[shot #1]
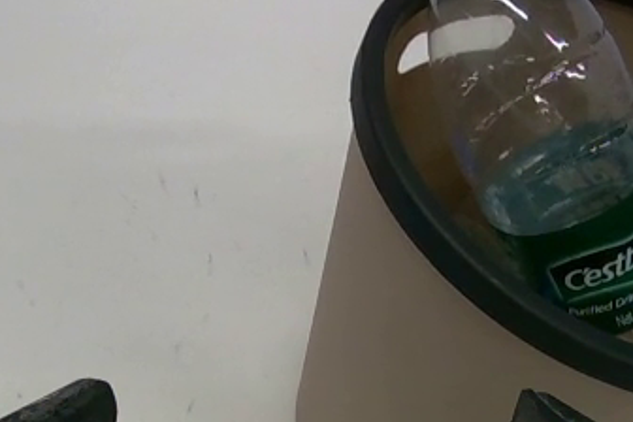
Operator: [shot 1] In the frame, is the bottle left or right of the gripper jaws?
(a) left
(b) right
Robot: (b)
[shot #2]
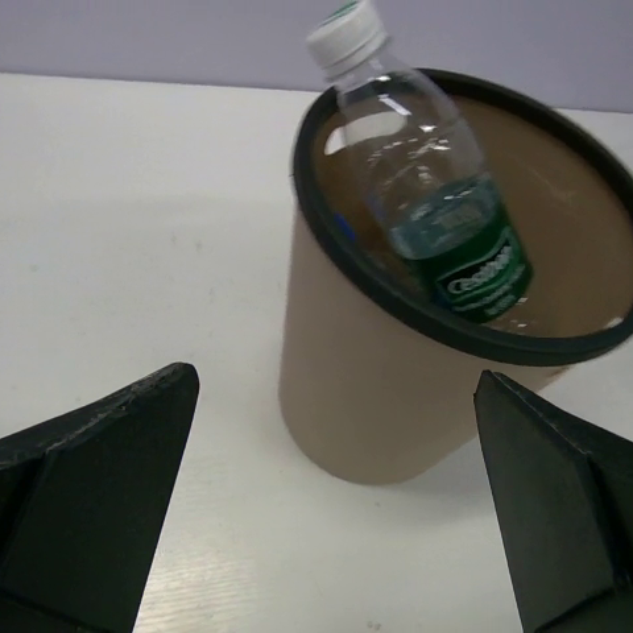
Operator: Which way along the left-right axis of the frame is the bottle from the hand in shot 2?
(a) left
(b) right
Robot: (b)
